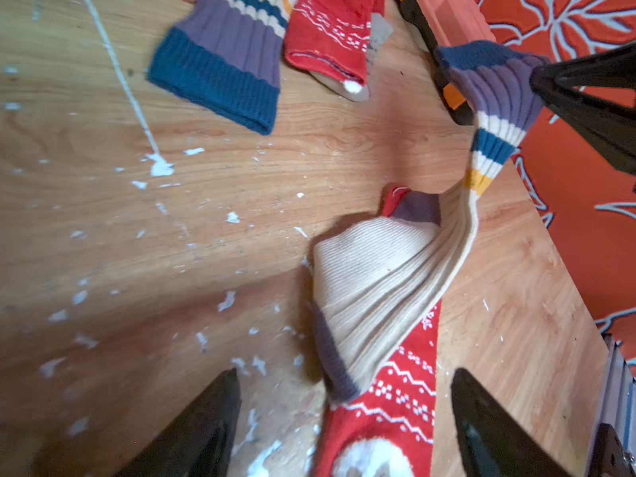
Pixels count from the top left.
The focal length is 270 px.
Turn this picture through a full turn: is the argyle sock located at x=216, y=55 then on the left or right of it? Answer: left
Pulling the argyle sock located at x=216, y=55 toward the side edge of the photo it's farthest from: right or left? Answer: right
